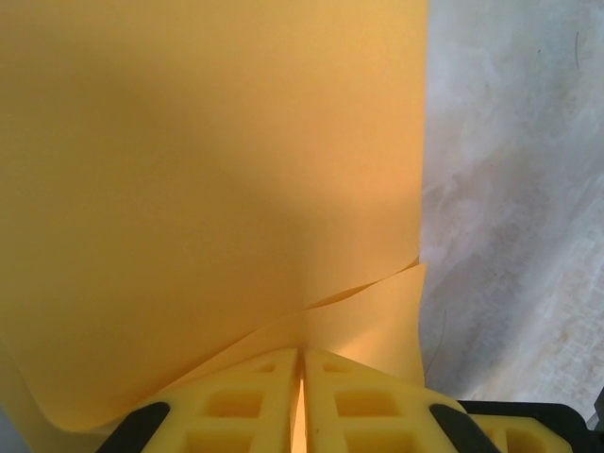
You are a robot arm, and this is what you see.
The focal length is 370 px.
- est. distance point [545, 398] to the paper at [208, 170] (millimeters): 298
- lens-to-point [545, 398] distance (millimeters): 256
- true distance point [349, 41] to point [337, 254] (millimeters): 46
